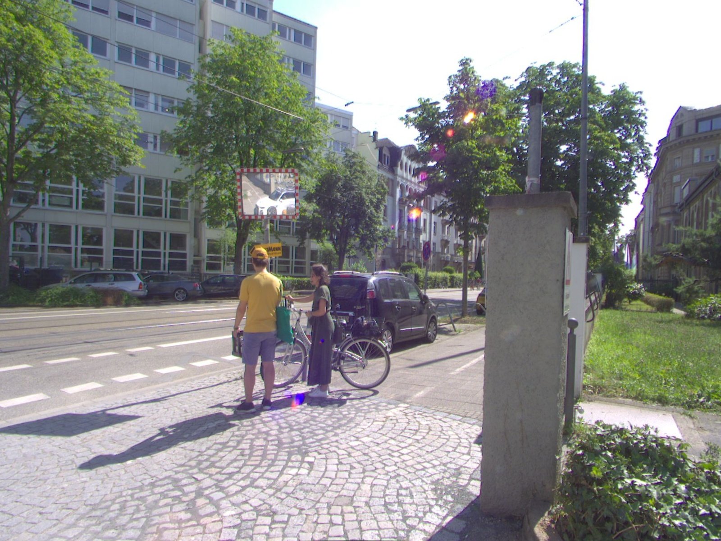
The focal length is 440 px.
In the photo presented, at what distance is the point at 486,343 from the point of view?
10749 millimetres

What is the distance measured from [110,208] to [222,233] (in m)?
9.80

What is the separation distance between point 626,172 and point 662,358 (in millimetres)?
26284

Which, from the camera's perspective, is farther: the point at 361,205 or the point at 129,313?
the point at 361,205

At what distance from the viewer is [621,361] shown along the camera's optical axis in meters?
7.13

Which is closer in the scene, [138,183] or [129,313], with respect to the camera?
[129,313]

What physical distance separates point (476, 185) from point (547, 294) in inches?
524

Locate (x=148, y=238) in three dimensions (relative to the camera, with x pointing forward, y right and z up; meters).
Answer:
(33.66, -16.24, 2.34)

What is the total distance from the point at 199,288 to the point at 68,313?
8951 mm

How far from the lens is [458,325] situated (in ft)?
49.9

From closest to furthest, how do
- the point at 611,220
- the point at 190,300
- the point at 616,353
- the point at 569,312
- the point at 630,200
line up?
the point at 569,312, the point at 616,353, the point at 190,300, the point at 611,220, the point at 630,200

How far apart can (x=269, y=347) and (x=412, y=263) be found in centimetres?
5358

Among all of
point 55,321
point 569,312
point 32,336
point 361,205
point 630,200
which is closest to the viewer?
point 569,312

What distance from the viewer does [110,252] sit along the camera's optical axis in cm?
3018

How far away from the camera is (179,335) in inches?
415

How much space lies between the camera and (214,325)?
1269cm

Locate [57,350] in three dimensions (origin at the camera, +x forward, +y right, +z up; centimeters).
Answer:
(806, -561, -143)

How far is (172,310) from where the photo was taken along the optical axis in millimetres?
16492

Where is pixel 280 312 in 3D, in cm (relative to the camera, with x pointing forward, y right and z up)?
(499, -91, -46)

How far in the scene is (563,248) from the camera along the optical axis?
2.64 meters

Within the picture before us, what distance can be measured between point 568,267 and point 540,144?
0.82 metres

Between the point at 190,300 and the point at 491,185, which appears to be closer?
the point at 491,185

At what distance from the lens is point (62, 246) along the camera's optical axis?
94.2 ft
